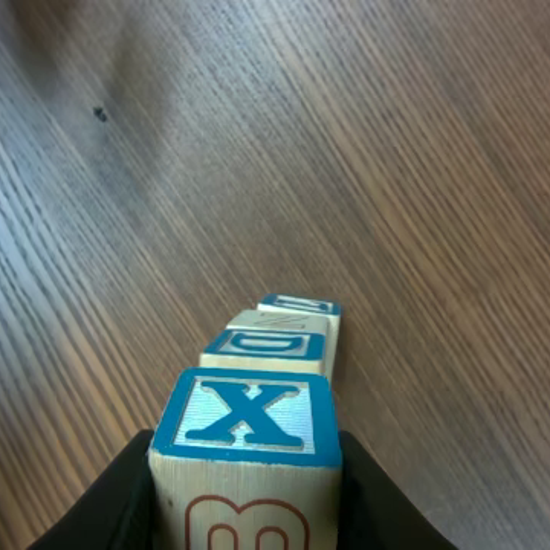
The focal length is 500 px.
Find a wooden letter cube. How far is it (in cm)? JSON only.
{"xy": [243, 457], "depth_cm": 7.7}
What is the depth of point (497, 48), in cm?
18.3
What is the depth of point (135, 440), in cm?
8.6
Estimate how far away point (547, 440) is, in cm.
19.1
